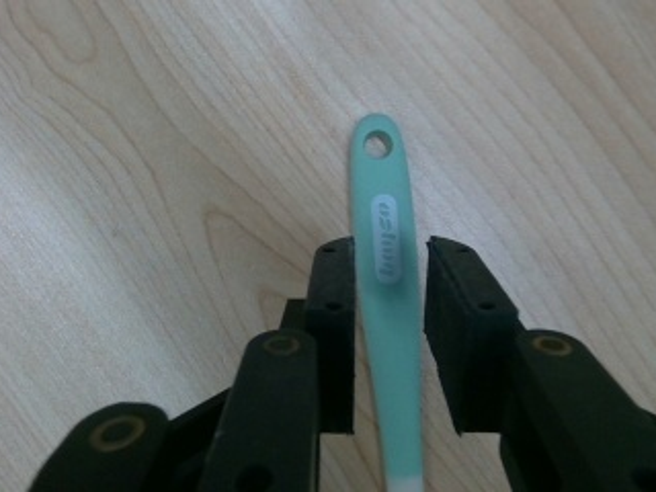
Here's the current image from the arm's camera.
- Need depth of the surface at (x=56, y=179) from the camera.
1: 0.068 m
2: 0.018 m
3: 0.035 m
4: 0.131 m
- 4
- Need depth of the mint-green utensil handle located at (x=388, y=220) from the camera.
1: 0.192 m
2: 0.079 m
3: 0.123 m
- 3
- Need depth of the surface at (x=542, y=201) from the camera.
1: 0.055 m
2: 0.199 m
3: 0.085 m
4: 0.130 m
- 4
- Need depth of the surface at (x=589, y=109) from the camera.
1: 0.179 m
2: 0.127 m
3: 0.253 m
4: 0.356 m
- 2
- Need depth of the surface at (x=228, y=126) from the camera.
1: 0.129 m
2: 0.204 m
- 1
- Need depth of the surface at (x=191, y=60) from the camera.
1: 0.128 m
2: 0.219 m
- 1
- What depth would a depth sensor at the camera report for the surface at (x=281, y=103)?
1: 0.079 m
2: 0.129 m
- 2
